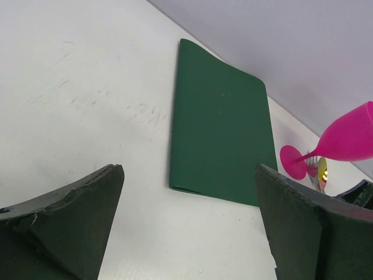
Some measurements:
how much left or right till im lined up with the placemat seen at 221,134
Looks like 5.8 cm to the right.
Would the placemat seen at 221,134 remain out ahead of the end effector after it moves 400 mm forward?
no
